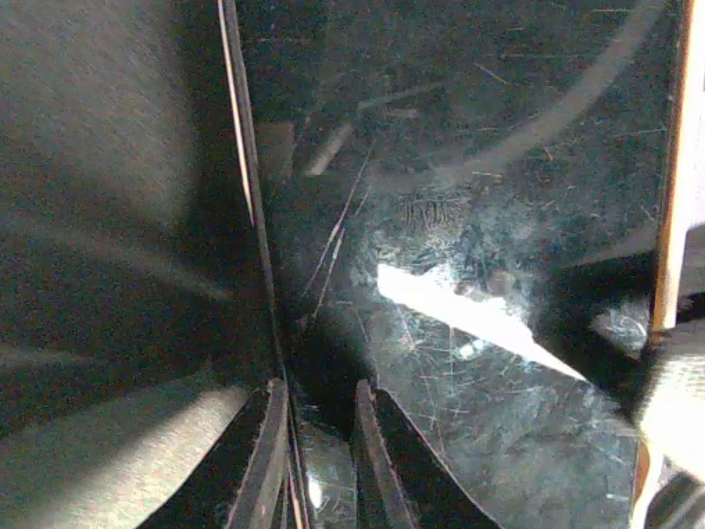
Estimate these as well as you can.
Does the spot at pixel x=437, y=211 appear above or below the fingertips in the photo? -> Above.
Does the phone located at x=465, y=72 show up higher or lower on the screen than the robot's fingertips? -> Higher.
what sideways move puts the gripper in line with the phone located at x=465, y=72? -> Right by 2.6cm.
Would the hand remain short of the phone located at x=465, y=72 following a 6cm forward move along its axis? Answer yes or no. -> No.
